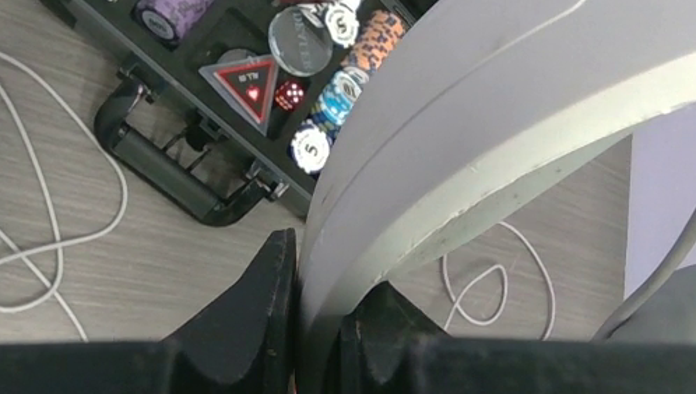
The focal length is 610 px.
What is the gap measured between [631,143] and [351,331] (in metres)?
0.936

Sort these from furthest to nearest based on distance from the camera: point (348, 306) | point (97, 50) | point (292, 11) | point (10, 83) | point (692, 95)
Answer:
point (292, 11), point (97, 50), point (10, 83), point (348, 306), point (692, 95)

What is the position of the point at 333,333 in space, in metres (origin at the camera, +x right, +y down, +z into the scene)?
(-0.002, 0.022, 0.099)

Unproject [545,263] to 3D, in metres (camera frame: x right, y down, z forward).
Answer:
(0.243, 0.081, 0.758)

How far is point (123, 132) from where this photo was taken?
0.435m

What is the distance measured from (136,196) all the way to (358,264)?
0.407m

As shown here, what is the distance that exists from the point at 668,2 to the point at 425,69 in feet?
0.108

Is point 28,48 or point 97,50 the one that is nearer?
point 28,48

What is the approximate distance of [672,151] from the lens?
0.884m

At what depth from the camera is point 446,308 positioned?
2.131 ft

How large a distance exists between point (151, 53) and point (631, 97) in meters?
0.406

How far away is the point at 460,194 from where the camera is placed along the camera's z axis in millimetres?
79

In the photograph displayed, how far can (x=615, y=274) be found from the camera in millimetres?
854

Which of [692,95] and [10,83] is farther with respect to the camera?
[10,83]

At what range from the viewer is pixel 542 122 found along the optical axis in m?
0.071

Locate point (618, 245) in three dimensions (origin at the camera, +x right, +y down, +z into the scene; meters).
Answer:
(0.379, 0.067, 0.864)

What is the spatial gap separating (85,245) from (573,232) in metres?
0.608

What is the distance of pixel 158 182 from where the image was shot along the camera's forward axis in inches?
17.94

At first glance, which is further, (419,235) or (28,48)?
(28,48)

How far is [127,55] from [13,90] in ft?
0.276

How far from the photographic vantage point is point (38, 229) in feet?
1.369

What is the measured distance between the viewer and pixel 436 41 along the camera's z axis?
9.2 centimetres

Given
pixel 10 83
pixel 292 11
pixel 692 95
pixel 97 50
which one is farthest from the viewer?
pixel 292 11
